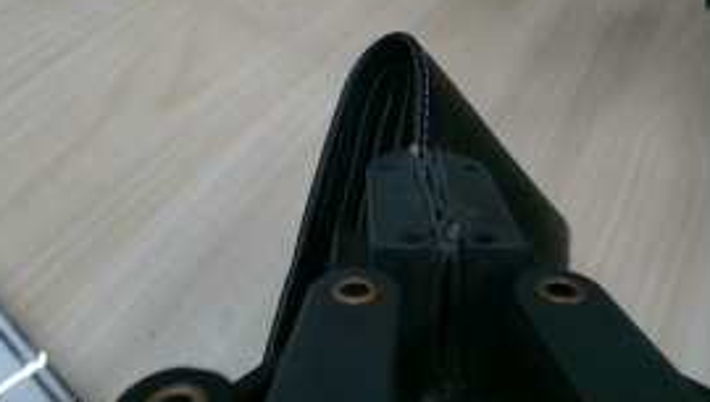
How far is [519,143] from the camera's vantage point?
9.05 inches

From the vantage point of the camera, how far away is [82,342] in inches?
6.44

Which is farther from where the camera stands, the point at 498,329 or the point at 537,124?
the point at 537,124

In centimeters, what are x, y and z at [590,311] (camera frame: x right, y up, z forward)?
(2.8, -1.3, 6.7)

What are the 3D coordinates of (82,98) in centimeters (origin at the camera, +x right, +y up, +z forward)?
(-10.1, 3.8, 21.3)

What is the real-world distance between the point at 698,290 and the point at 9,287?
0.224 m

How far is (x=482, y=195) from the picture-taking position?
0.294 feet

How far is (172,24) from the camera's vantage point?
242 millimetres

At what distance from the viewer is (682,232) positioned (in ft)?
0.703

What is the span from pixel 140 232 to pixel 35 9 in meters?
0.124

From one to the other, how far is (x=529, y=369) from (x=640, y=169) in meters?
0.194

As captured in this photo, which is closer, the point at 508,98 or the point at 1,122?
the point at 1,122

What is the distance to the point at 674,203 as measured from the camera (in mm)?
222

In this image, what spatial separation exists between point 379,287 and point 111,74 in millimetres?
189

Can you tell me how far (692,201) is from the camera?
0.736 ft

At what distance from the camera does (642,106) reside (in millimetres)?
252

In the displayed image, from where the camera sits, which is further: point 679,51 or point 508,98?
point 679,51
